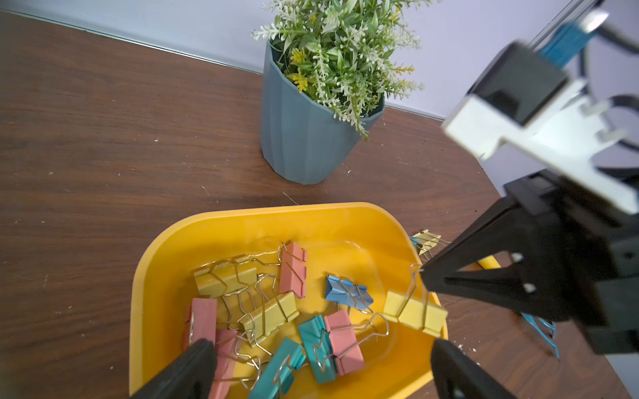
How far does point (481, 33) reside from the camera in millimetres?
452

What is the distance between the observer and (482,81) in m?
0.11

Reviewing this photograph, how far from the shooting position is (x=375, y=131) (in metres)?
0.45

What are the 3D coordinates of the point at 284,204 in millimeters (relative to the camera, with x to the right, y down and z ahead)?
(-45, -13, 286)

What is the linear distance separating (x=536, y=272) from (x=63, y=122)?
417 millimetres

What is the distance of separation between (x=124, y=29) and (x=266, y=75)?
269 mm

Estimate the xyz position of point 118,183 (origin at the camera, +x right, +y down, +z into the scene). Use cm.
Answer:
(-20.0, -3.0, 22.2)

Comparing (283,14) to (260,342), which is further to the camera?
(260,342)

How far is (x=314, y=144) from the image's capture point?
0.779 ft

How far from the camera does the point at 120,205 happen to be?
0.21 m

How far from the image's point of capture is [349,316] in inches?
9.78

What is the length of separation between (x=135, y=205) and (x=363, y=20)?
26.0 cm

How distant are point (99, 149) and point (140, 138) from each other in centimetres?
3.8

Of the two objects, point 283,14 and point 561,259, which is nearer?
point 561,259

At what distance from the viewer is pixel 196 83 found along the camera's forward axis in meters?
0.32

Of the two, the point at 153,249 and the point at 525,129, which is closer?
the point at 525,129

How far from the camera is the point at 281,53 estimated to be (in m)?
0.22
